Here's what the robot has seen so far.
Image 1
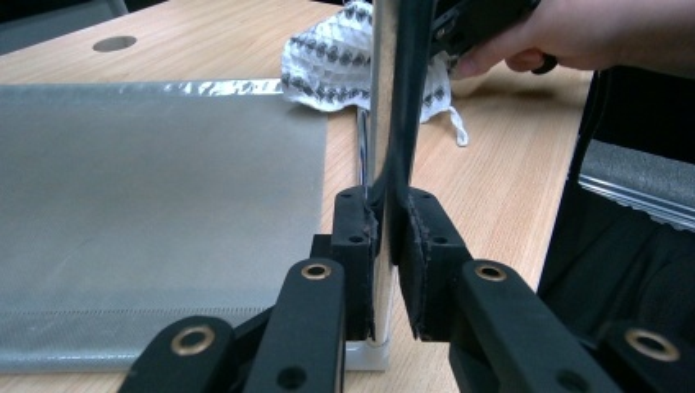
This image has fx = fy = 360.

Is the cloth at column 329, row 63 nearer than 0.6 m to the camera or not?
yes
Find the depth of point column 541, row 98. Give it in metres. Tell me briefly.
The scene depth at point column 541, row 98 is 0.320 m.
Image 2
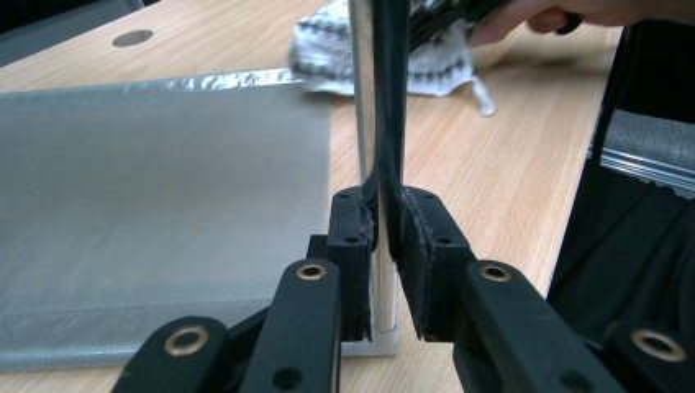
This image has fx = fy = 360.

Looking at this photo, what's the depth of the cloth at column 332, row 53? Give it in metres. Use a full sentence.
Seen from the camera, the cloth at column 332, row 53 lies at a depth of 0.303 m.
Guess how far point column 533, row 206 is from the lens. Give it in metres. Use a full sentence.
The camera is separated from point column 533, row 206 by 0.208 m.
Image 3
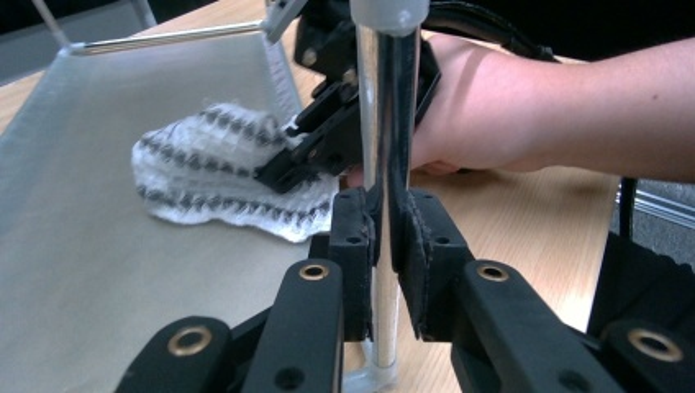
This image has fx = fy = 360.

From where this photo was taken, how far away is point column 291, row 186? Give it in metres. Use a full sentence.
The camera's distance to point column 291, row 186 comes out to 0.233 m.
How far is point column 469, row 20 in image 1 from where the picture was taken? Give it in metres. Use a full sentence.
Point column 469, row 20 in image 1 appears at a camera distance of 0.262 m.
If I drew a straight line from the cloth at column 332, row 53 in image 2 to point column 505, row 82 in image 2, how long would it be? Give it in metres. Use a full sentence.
The cloth at column 332, row 53 in image 2 and point column 505, row 82 in image 2 are 0.151 m apart.
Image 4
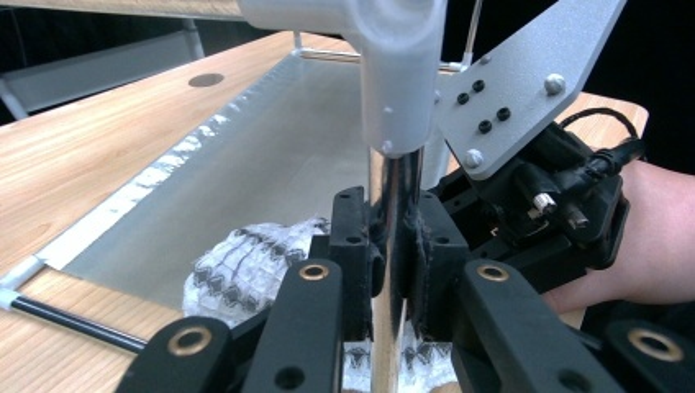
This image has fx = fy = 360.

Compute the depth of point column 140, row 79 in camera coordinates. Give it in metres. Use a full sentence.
From the viewpoint of this photo, point column 140, row 79 is 1.545 m away.
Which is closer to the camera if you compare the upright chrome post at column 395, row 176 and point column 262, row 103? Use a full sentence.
Checking the upright chrome post at column 395, row 176 against point column 262, row 103, the one with less depth is the upright chrome post at column 395, row 176.
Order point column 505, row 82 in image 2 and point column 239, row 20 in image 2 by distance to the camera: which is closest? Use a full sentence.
Between point column 505, row 82 in image 2 and point column 239, row 20 in image 2, the one that comes first in depth is point column 505, row 82 in image 2.
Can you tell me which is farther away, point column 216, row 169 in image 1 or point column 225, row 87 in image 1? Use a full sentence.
Of point column 216, row 169 in image 1 and point column 225, row 87 in image 1, the one with the larger depth is point column 225, row 87 in image 1.
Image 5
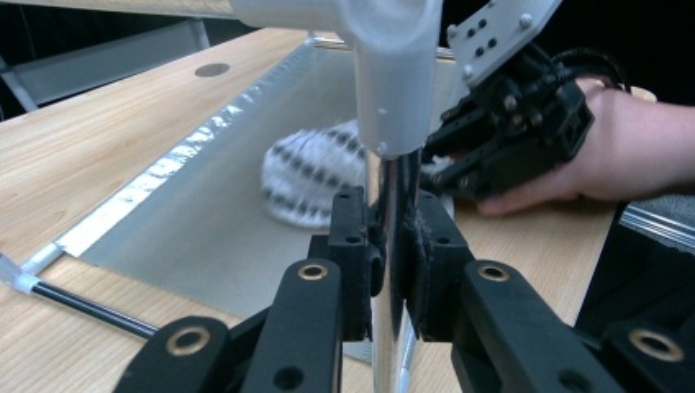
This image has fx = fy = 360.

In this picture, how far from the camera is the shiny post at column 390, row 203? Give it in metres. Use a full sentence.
The z-distance from the camera to the shiny post at column 390, row 203 is 0.080 m.
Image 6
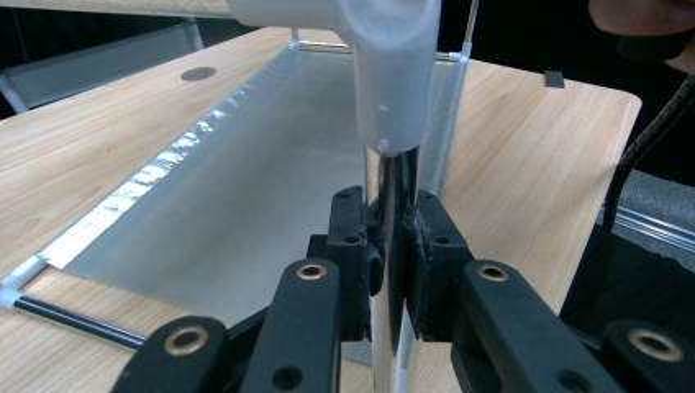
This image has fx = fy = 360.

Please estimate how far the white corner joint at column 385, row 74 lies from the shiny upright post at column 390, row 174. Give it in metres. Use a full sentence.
The vector from the white corner joint at column 385, row 74 to the shiny upright post at column 390, row 174 has a length of 0.022 m.
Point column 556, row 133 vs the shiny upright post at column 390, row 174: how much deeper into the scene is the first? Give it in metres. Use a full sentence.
Relative to the camera, point column 556, row 133 is deeper than the shiny upright post at column 390, row 174 by 0.277 m.
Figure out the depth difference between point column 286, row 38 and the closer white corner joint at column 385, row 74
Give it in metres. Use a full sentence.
Point column 286, row 38 sits deeper in the scene than the white corner joint at column 385, row 74, by 0.546 m.
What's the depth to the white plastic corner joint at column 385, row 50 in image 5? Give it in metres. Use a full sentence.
The white plastic corner joint at column 385, row 50 in image 5 has a depth from the camera of 0.060 m.
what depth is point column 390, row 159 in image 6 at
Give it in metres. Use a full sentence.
The distance between the lens and point column 390, row 159 in image 6 is 0.075 m.
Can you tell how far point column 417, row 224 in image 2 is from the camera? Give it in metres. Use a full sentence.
From the lens, point column 417, row 224 in image 2 is about 0.084 m away.
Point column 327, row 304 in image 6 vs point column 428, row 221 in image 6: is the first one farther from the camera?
no
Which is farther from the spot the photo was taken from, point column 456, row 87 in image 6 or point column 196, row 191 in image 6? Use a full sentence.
Of point column 456, row 87 in image 6 and point column 196, row 191 in image 6, the one sitting further away is point column 456, row 87 in image 6.
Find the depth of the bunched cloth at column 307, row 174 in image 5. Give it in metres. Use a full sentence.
The depth of the bunched cloth at column 307, row 174 in image 5 is 0.278 m.
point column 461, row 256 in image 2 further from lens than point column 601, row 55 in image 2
no
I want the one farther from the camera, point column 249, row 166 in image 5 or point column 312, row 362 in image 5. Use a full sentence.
As for point column 249, row 166 in image 5 and point column 312, row 362 in image 5, the farther away is point column 249, row 166 in image 5.
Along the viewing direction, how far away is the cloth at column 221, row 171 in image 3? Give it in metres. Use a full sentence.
The range from the camera to the cloth at column 221, row 171 in image 3 is 0.238 m.
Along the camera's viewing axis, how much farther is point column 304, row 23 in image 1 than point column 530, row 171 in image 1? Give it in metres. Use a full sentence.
The extra depth of point column 304, row 23 in image 1 over point column 530, row 171 in image 1 is 0.217 m.
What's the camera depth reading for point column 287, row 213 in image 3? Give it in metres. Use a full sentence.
The depth of point column 287, row 213 in image 3 is 0.238 m.
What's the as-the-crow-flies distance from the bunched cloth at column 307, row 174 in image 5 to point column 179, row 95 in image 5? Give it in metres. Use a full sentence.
The distance from the bunched cloth at column 307, row 174 in image 5 to point column 179, row 95 in image 5 is 0.279 m.
